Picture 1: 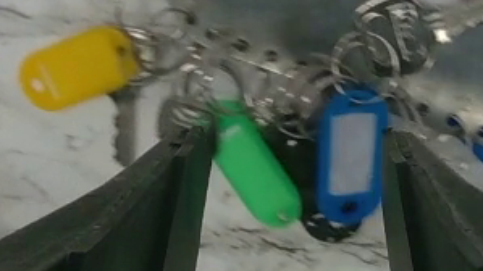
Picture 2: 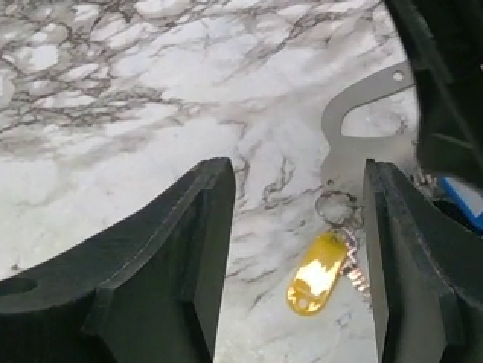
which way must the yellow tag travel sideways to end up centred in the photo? Left
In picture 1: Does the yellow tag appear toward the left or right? Left
